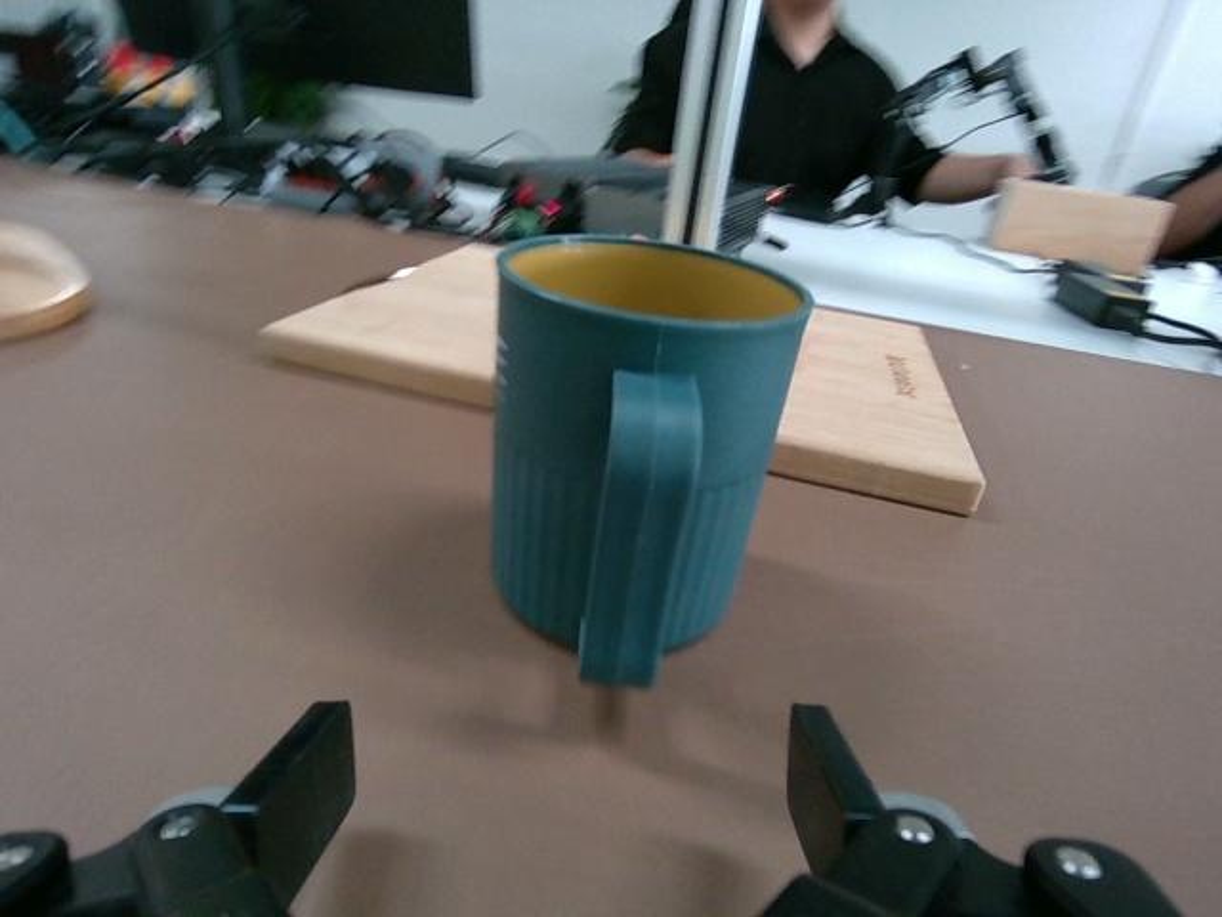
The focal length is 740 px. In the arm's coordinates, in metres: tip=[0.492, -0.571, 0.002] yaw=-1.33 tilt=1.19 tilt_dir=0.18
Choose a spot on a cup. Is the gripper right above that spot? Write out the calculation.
Cup: pixel (640, 430)
Where the gripper would land: (567, 770)
Gap right in the image ≈ 0.007 m
Gap up in the image ≈ 0.016 m
Image right, in the arm's axes = (cos(yaw), sin(yaw)) = (cos(-1.33), sin(-1.33)) = (0.238, -0.971)
Image up, in the arm's axes = (-sin(yaw), cos(yaw)) = (0.971, 0.238)
Move = gap right * image right + gap up * image up = 0.007 * (0.238, -0.971) + 0.016 * (0.971, 0.238) = (0.017, -0.003) m
New position = tip + move = (0.492, -0.571) + (0.017, -0.003) = (0.509, -0.574) m
Length of the move = sqrt(0.017^2 + (-0.003)^2) = 0.017 m
Lined up (within 0.02 m)? 0.017 < 0.02, so yes
